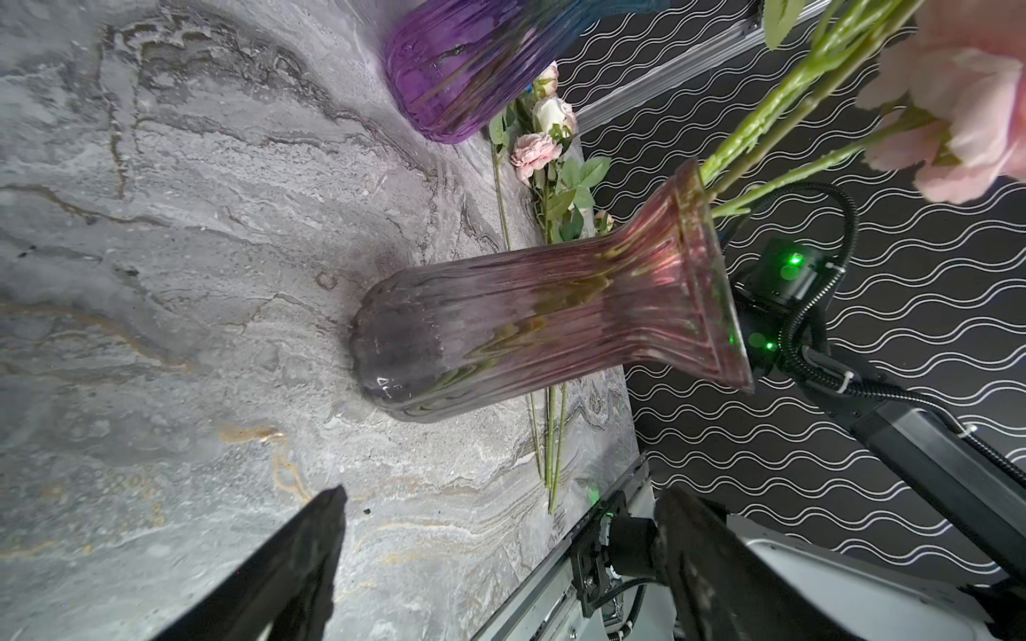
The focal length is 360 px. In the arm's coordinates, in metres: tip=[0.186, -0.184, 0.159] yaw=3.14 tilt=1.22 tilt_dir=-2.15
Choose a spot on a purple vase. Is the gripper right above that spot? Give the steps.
Purple vase: pixel (472, 332)
Spot straight below the gripper: (247, 495)
Error right in the image ≈ 0.048 m
Error up in the image ≈ 0.074 m
Image right, in the arm's axes = (cos(yaw), sin(yaw)) = (cos(3.14), sin(3.14)) = (-1.000, 0.002)
Image up, in the arm's axes = (-sin(yaw), cos(yaw)) = (-0.002, -1.000)
Move = error right · image right + error up · image up = 0.048 · (-1.000, 0.002) + 0.074 · (-0.002, -1.000) = (-0.048, -0.074) m
Target = tip + move = (0.186, -0.184) + (-0.048, -0.074) = (0.138, -0.258) m
Distance to move = √((-0.048)² + (-0.074)²) = 0.088 m
Lined up (within 0.02 m)? 0.088 ≥ 0.02, so no
